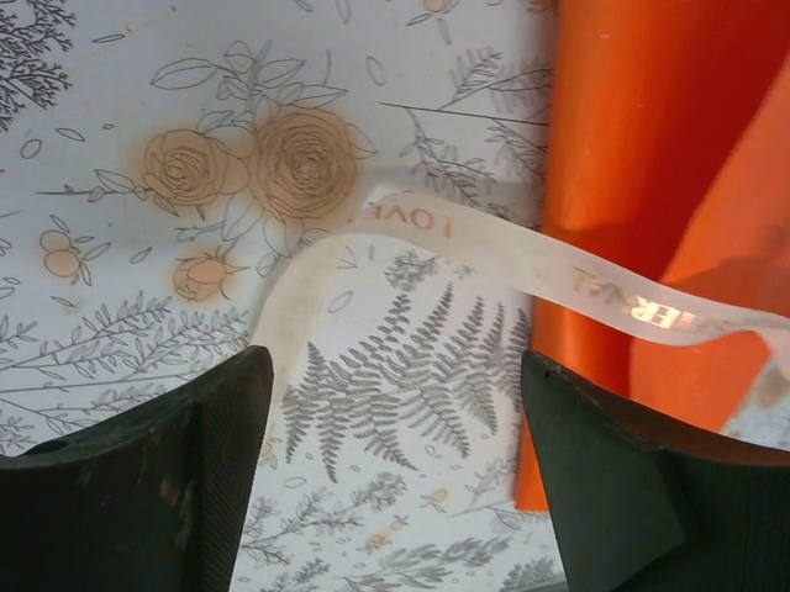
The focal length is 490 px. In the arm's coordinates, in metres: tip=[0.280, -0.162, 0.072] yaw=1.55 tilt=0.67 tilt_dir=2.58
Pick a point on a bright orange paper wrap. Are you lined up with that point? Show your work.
Bright orange paper wrap: pixel (662, 80)
Where the gripper would land, going straight down: (341, 299)
Error right in the picture: about 0.117 m
Error up in the picture: about 0.085 m
Picture right, in the arm's axes = (cos(yaw), sin(yaw)) = (cos(1.55), sin(1.55)) = (0.021, 1.000)
Picture up, in the arm's axes = (-sin(yaw), cos(yaw)) = (-1.000, 0.021)
Move = error right * picture right + error up * picture up = 0.117 * (0.021, 1.000) + 0.085 * (-1.000, 0.021) = (-0.083, 0.119) m
Target = tip + move = (0.280, -0.162) + (-0.083, 0.119) = (0.197, -0.043) m
Distance to move = sqrt((-0.083)^2 + 0.119^2) = 0.145 m
Lined up (within 0.02 m)? 0.145 >= 0.02, so no
